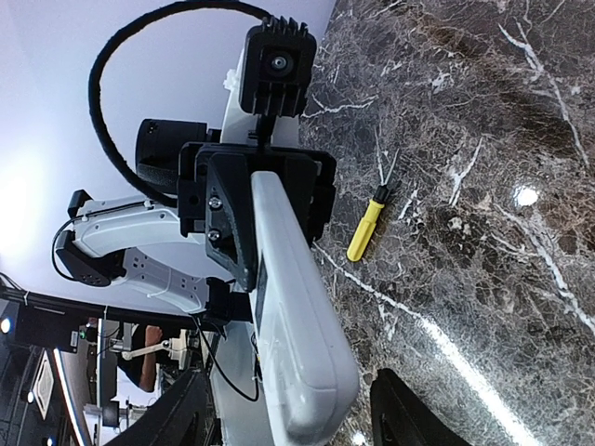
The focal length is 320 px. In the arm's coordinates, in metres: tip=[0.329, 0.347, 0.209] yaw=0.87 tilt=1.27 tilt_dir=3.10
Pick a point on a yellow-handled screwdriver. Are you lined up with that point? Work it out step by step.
Yellow-handled screwdriver: pixel (366, 227)
Spot straight below the gripper: (289, 385)
Gap right in the picture ~ -0.168 m, after correcting for the viewing angle (in raw pixels, the point is right of the landing spot)
Gap up in the picture ~ 0.154 m
Picture right, in the arm's axes = (cos(yaw), sin(yaw)) = (cos(0.87), sin(0.87)) = (0.645, 0.764)
Picture up, in the arm's axes = (-sin(yaw), cos(yaw)) = (-0.764, 0.645)
Move = gap right * picture right + gap up * picture up = -0.168 * (0.645, 0.764) + 0.154 * (-0.764, 0.645) = (-0.226, -0.029) m
New position = tip + move = (0.329, 0.347) + (-0.226, -0.029) = (0.103, 0.318) m
Distance to move = sqrt((-0.226)**2 + (-0.029)**2) = 0.228 m
Lined up (within 0.02 m)? 0.228 >= 0.02, so no
